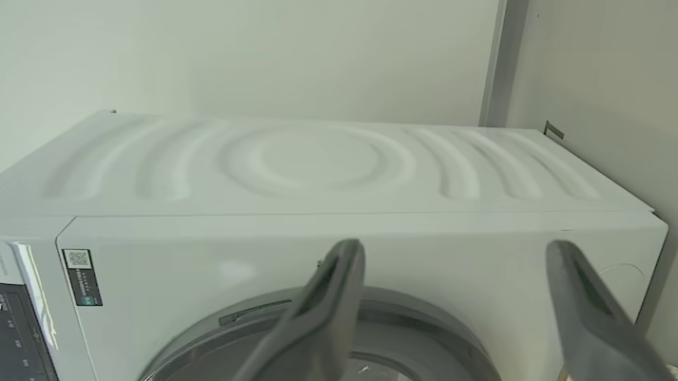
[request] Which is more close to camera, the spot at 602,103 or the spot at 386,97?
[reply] The spot at 602,103.
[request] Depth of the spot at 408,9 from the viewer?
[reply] 1030 mm.
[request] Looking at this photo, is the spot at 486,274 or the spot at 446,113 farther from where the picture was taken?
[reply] The spot at 446,113.
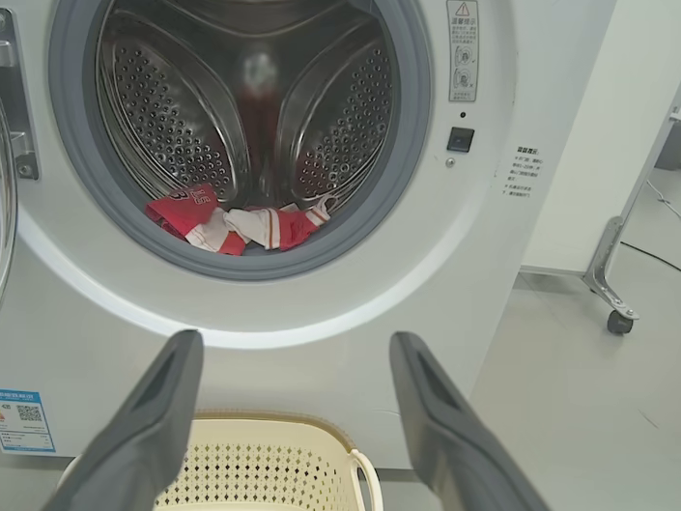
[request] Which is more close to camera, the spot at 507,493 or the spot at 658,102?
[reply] The spot at 507,493.
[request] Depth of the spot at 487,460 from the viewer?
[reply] 69 mm.
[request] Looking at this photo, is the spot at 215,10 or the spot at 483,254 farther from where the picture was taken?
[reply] The spot at 215,10.
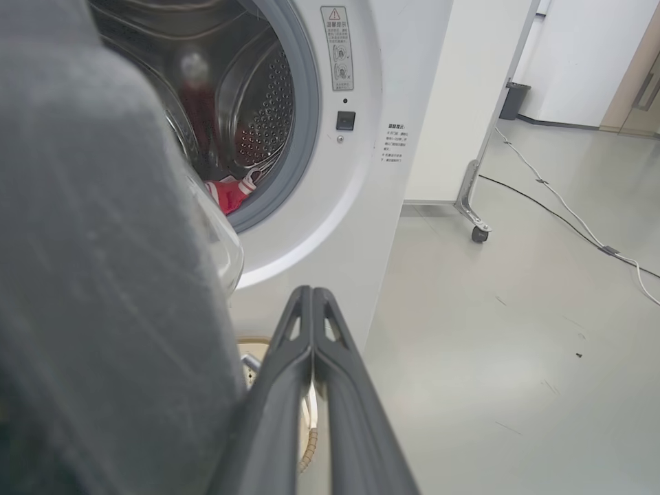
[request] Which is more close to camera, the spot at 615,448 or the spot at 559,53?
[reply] The spot at 615,448.
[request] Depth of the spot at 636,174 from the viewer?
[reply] 2327 mm.
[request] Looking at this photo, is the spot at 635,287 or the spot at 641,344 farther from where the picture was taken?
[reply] The spot at 635,287.
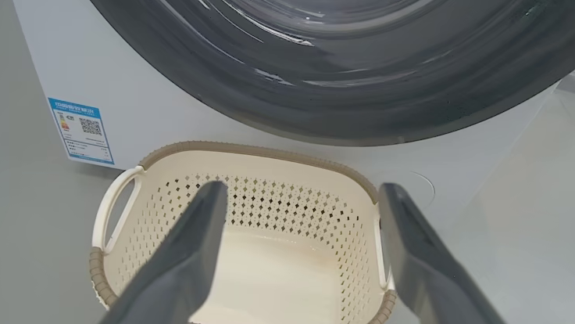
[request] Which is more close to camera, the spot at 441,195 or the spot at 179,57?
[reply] The spot at 179,57.
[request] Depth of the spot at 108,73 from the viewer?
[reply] 451 mm.
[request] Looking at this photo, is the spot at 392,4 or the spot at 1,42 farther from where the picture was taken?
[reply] The spot at 1,42.
